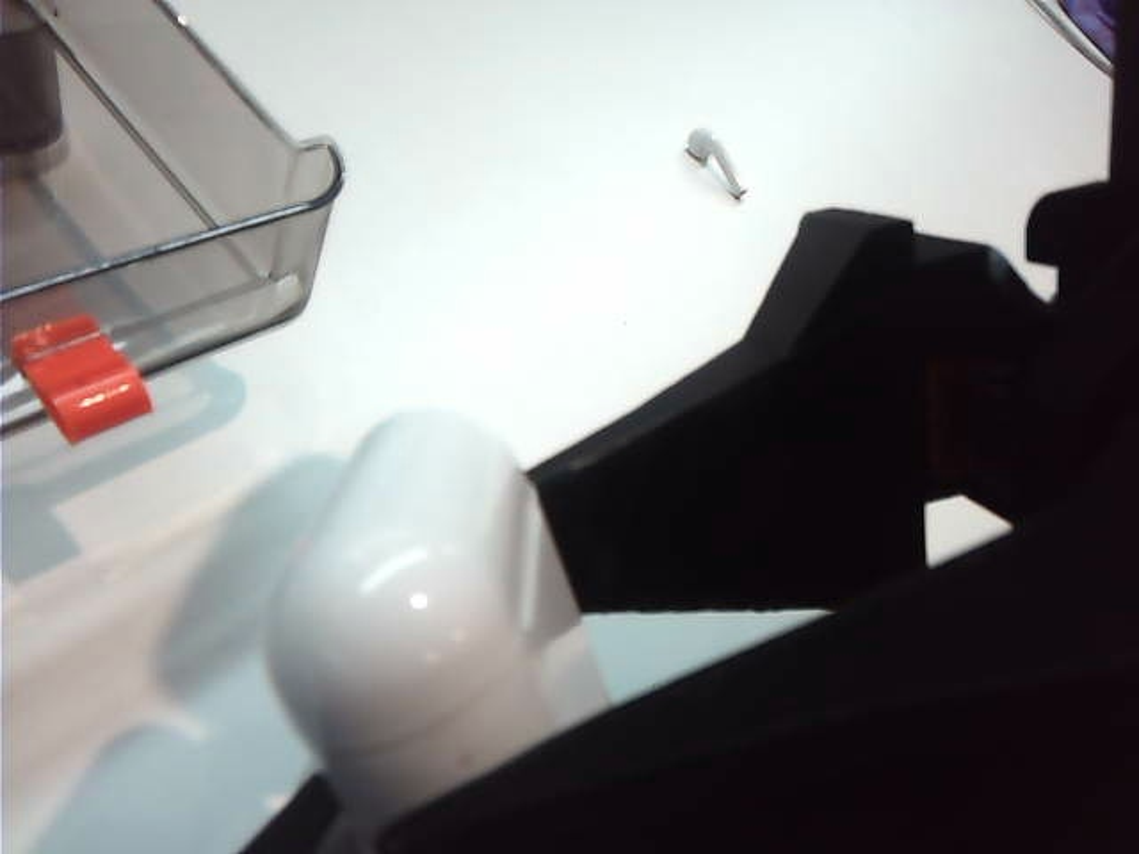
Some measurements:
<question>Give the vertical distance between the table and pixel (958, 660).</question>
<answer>17.5 cm</answer>
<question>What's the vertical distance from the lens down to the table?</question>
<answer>21.4 cm</answer>
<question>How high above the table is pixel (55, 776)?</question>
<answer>0.0 cm</answer>
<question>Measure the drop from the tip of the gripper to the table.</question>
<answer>11.9 cm</answer>
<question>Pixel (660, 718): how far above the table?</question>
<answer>15.8 cm</answer>
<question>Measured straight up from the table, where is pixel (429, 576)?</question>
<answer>15.7 cm</answer>
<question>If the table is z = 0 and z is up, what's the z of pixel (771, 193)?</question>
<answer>0.0 cm</answer>
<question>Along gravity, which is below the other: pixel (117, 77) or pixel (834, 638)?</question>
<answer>pixel (117, 77)</answer>
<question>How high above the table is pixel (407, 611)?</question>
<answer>15.6 cm</answer>
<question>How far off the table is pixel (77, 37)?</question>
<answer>5.7 cm</answer>
